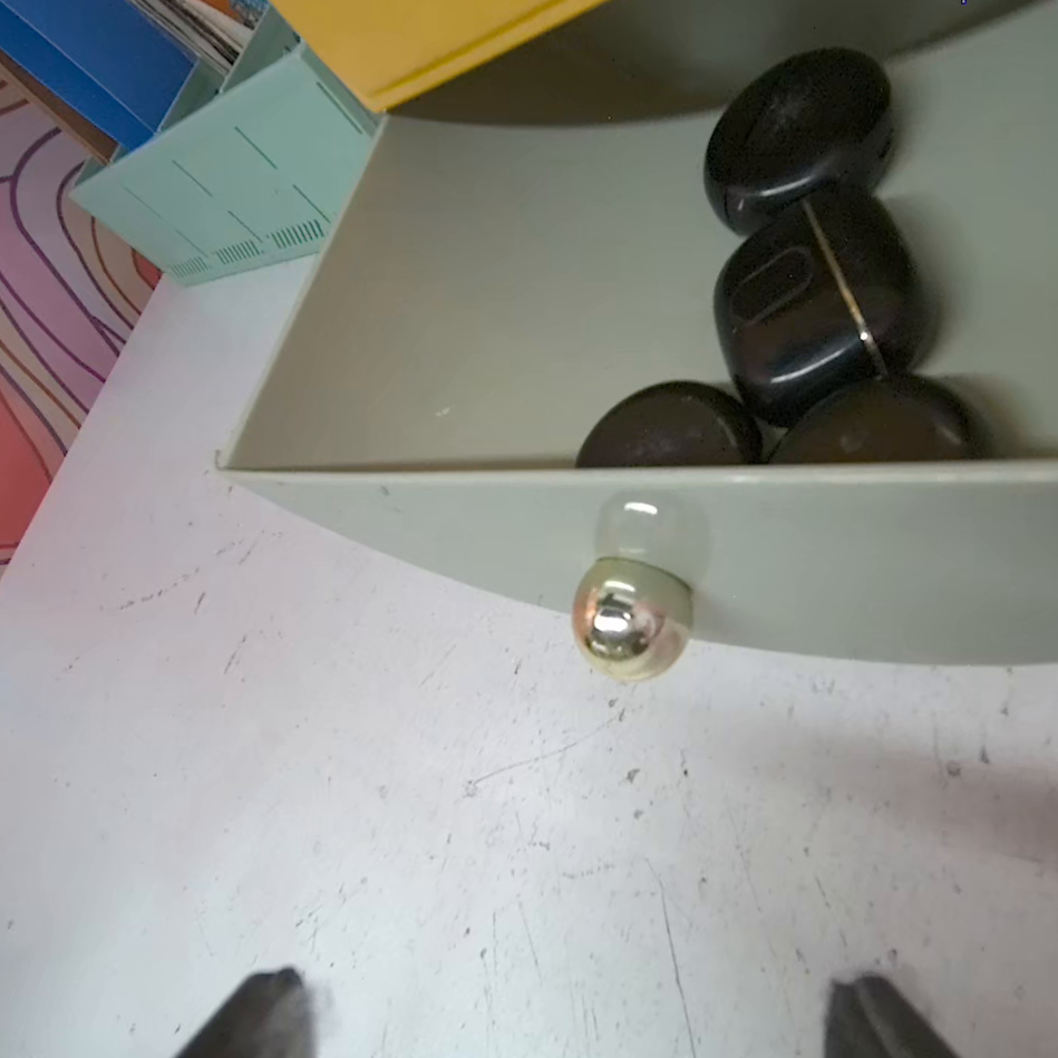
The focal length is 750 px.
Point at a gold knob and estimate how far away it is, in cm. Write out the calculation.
Pixel: (628, 605)
Endpoints: (575, 597), (685, 644)
Apparent size = √((685 - 575)² + (644 - 597)²) = 120 px
Physical size ≈ 2.2 cm
Depth = focal length · physical size / apparent size = 750 · 2.2 / 120 = 13.8 cm
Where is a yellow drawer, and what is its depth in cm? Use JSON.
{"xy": [405, 1], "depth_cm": 17.3}
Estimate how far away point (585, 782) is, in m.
0.204
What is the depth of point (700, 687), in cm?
19.5
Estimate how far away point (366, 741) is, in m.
0.260
